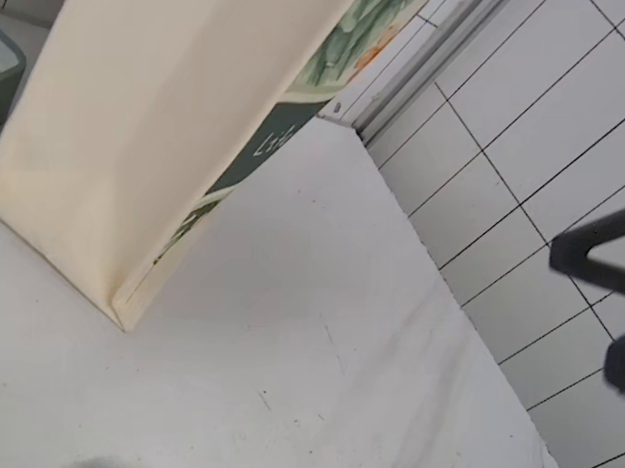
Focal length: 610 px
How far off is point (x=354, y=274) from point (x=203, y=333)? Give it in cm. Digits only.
23.3

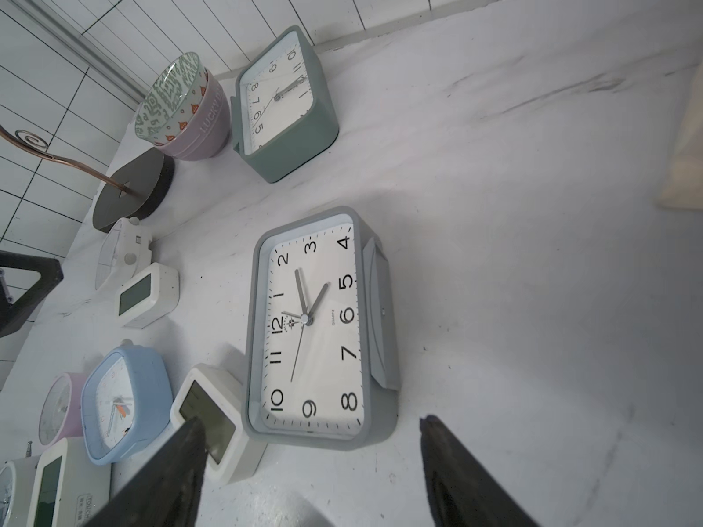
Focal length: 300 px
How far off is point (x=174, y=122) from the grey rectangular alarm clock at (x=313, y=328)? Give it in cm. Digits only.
27.9

